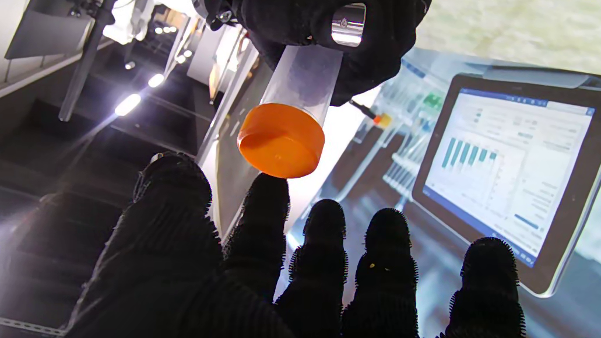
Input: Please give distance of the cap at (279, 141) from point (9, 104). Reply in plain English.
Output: The distance from the cap at (279, 141) to point (9, 104) is 5.13 m.
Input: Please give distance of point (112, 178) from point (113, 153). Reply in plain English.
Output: The distance from point (112, 178) to point (113, 153) is 0.54 m.
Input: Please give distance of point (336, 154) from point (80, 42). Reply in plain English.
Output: The distance from point (336, 154) to point (80, 42) is 1.07 m.
